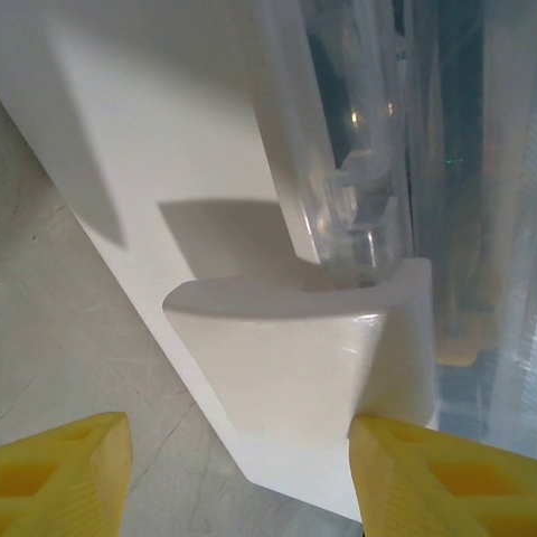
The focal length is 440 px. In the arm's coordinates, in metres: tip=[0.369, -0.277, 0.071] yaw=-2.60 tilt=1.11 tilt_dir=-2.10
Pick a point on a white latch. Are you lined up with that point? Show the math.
White latch: pixel (300, 358)
Where the gripper would land if lowered straight down: (241, 436)
Offset right in the picture ≈ -0.005 m, after correcting for the viewing angle (in raw pixels, the point is right of the landing spot)
Offset up in the picture ≈ 0.018 m
Picture right, in the arm's axes = (cos(yaw), sin(yaw)) = (cos(-2.60), sin(-2.60)) = (-0.857, -0.516)
Picture up, in the arm's axes = (-sin(yaw), cos(yaw)) = (0.516, -0.857)
Move = offset right * picture right + offset up * picture up = -0.005 * (-0.857, -0.516) + 0.018 * (0.516, -0.857) = (0.014, -0.013) m
New position = tip + move = (0.369, -0.277) + (0.014, -0.013) = (0.383, -0.290) m
Distance to move = sqrt(0.014^2 + (-0.013)^2) = 0.019 m
Lined up (within 0.02 m)? 0.019 < 0.02, so yes
